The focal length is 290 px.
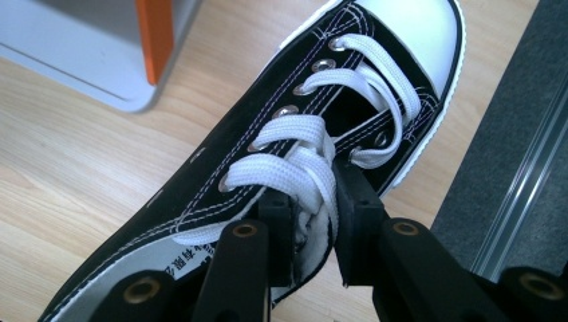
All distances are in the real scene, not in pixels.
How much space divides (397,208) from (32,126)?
13.05 inches

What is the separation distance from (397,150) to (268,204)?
7.2 centimetres

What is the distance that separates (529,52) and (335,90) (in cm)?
115.4

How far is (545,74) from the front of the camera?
913mm

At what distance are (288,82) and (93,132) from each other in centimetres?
22.3

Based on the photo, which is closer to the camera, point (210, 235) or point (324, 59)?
point (210, 235)

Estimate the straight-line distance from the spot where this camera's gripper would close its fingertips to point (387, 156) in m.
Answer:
0.037

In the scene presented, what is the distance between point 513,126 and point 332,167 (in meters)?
1.089

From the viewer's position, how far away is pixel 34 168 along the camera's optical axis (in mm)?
257

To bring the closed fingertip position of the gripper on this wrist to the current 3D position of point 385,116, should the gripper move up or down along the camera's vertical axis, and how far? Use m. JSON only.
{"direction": "up", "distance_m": 0.024}

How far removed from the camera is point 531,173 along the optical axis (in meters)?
0.906

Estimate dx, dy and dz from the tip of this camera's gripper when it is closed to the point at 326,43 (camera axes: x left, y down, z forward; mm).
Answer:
(-8, -54, 4)

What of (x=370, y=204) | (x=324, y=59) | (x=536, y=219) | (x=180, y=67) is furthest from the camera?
(x=536, y=219)

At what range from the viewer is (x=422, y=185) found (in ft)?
0.848

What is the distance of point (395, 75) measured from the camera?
0.112 meters

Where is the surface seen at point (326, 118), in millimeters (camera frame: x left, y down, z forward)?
(-16, -16, 108)

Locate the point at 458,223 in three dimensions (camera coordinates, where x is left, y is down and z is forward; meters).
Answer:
(-0.562, 0.201, 0.928)

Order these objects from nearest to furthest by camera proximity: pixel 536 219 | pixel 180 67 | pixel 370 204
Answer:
pixel 370 204 < pixel 180 67 < pixel 536 219

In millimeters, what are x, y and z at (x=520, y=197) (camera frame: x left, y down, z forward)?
(-748, 117, 912)

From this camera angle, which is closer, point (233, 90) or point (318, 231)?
point (318, 231)

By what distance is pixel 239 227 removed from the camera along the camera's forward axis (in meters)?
0.072

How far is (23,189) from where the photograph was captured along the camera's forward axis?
257 mm

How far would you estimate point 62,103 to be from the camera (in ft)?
0.840

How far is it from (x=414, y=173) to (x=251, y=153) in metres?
0.206

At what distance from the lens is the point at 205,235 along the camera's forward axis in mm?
90

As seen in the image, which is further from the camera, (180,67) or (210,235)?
(180,67)

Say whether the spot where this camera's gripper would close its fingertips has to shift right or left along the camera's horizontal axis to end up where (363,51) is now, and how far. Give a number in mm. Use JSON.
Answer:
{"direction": "right", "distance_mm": 22}
